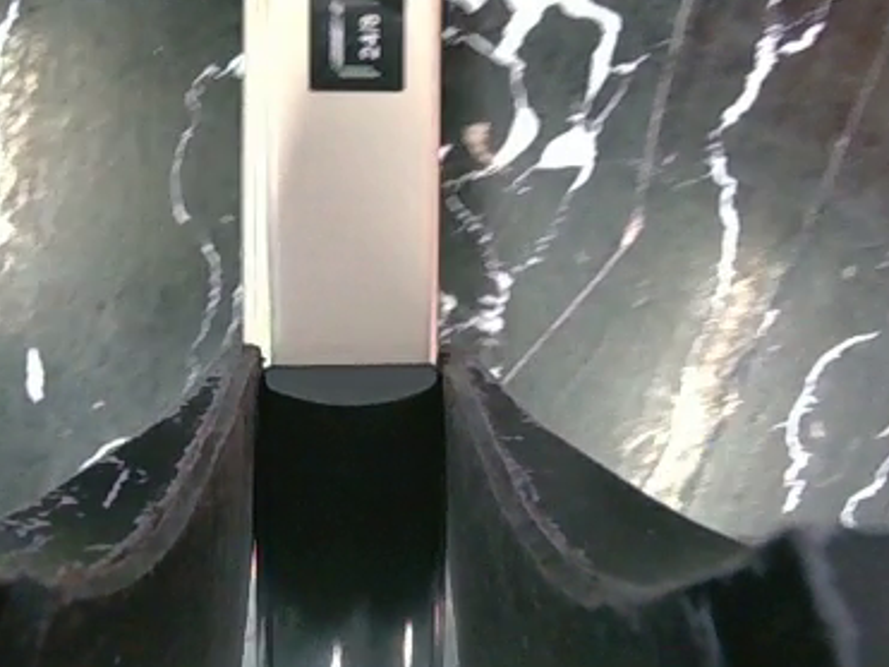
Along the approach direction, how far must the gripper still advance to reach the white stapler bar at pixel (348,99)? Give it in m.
0.018m
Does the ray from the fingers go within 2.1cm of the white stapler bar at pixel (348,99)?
no
